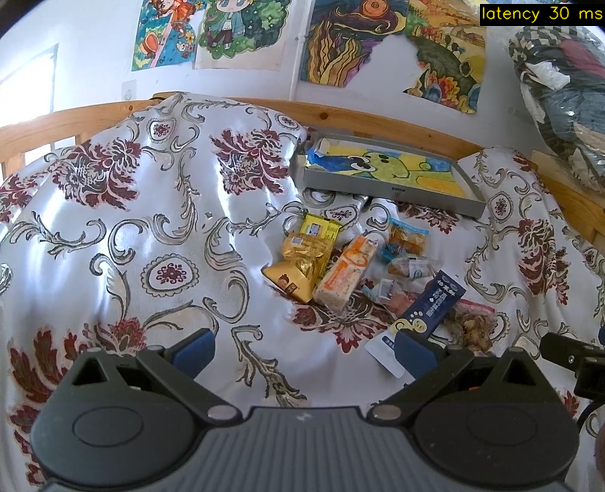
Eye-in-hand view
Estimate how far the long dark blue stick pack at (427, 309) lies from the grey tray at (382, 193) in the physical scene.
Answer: 25.8 centimeters
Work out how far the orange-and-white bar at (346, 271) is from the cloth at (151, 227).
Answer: 24.9 centimeters
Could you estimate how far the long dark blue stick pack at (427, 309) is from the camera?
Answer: 27.8 centimeters
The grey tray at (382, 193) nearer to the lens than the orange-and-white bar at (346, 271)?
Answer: no
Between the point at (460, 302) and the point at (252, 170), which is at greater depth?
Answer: the point at (252, 170)
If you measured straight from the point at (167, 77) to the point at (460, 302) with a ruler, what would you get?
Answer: 93.3 centimeters
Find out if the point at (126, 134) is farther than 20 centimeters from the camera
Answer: yes
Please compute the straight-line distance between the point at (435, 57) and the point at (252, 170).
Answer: 63.4 centimeters
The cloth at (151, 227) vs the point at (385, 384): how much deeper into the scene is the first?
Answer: 9.2 centimeters
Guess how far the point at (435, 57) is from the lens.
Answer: 57.2 centimeters
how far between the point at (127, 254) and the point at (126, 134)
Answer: 24.9 centimeters
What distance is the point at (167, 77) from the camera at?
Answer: 64.3 centimeters
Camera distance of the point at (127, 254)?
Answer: 26.8 centimeters
